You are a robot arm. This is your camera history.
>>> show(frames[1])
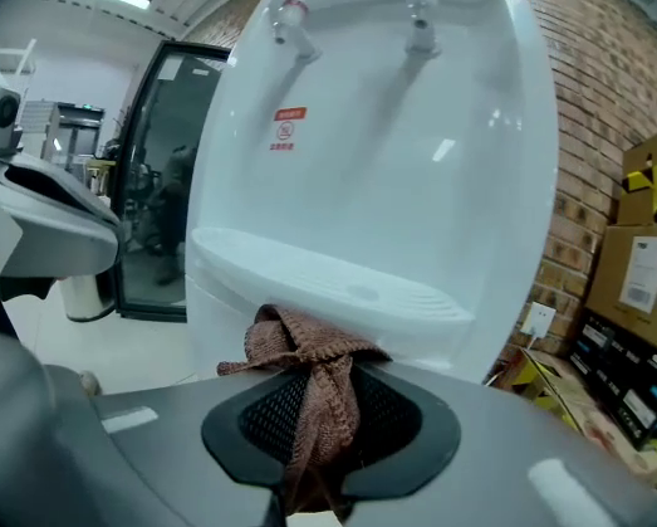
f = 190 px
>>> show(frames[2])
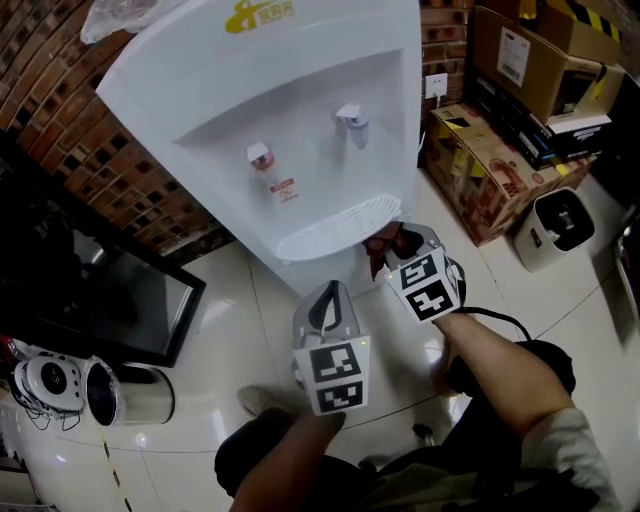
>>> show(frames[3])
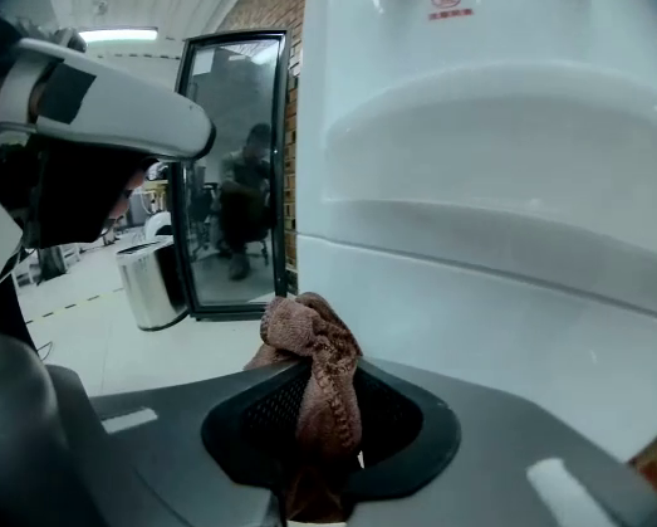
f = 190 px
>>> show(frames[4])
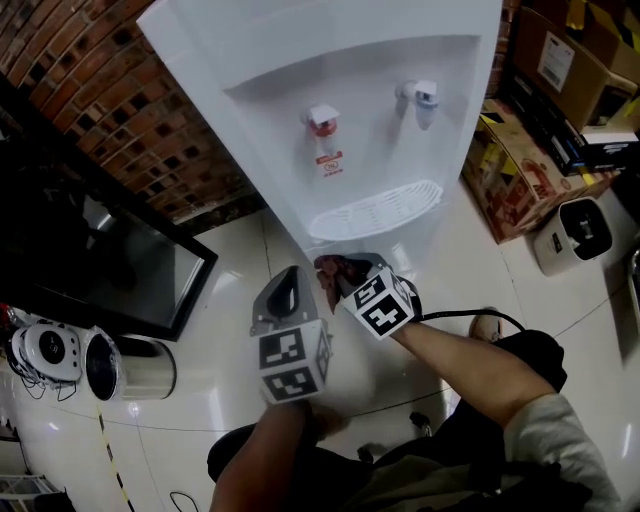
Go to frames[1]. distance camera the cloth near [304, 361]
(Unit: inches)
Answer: Close to 3.4 inches.
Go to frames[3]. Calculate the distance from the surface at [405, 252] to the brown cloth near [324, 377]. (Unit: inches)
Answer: It comes to 2.6 inches.
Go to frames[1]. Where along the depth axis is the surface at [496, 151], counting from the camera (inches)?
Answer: Around 3.4 inches.
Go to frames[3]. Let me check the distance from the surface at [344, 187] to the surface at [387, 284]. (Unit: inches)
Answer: I'd say 2.1 inches.
